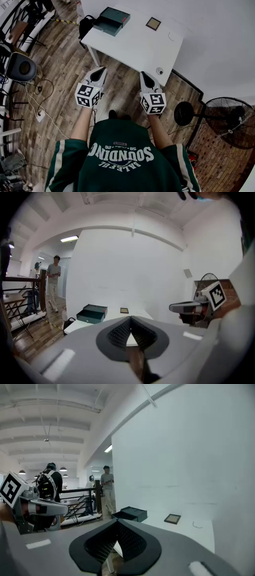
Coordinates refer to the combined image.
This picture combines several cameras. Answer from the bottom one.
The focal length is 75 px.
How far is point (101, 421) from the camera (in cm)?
167.5
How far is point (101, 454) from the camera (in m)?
2.334
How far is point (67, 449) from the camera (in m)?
4.159
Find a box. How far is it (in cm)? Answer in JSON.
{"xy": [130, 514], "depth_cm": 65.2}
